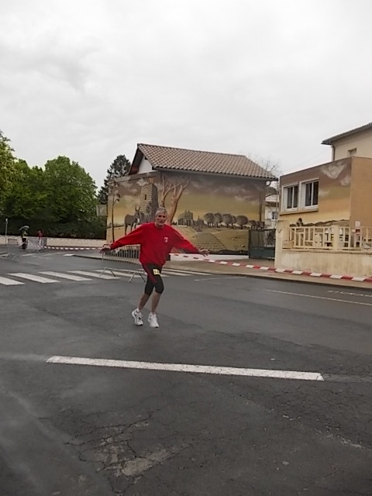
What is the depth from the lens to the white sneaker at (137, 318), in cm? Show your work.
Opposite edges: (135, 309), (140, 326)
Real size across the view ≈ 26.1 cm
Size in pixels = sqrt((140 - 135)^2 + (326 - 309)^2) = 18 px
Focal length ≈ 400 px
Distance = focal length * real size / size in pixels = 400 * 26.1 / 18 = 580.0 cm
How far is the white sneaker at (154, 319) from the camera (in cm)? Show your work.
Opposite edges: (150, 312), (154, 328)
Real size across the view ≈ 23.2 cm
Size in pixels = sqrt((154 - 150)^2 + (328 - 312)^2) = 16 px
Distance = focal length * real size / size in pixels = 400 * 23.2 / 16 = 580.0 cm
